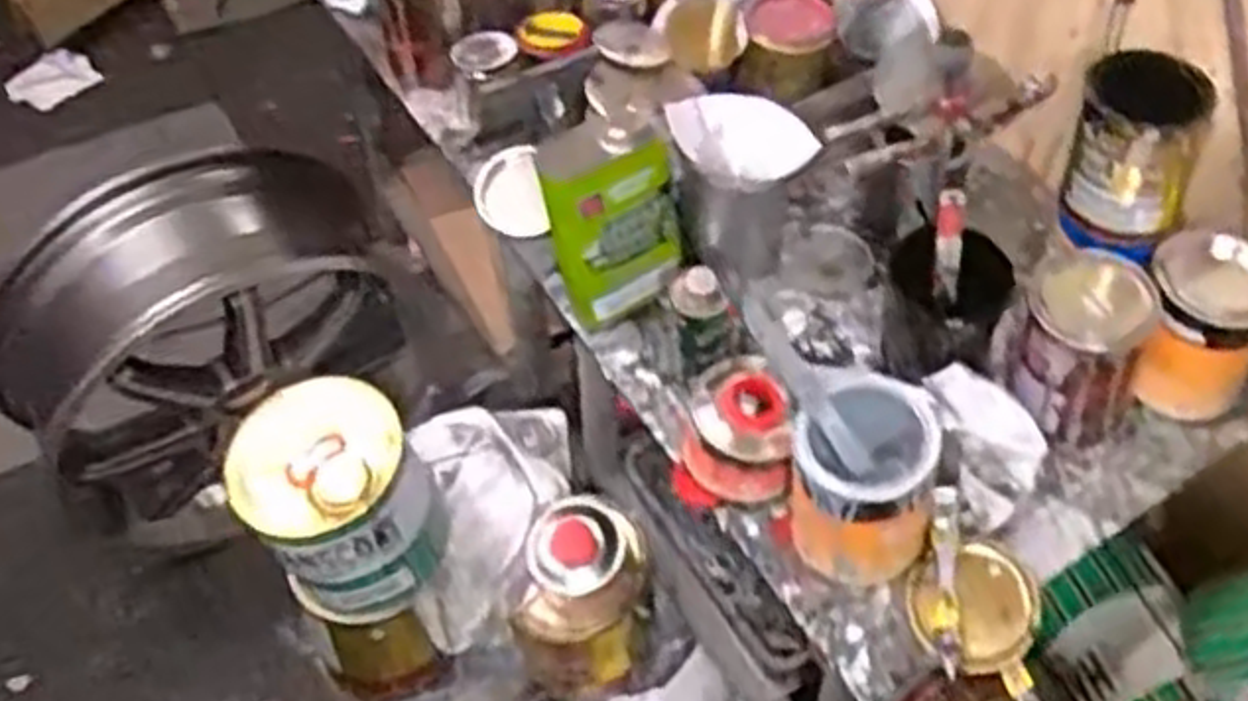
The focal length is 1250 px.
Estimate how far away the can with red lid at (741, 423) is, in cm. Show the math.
Edges: (742, 358), (742, 508)
Physical size ≈ 12.5 cm
Size in the image = 508 - 358 = 150 px
Depth = focal length * physical size / size in the image = 1250 * 12.5 / 150 = 104.2 cm
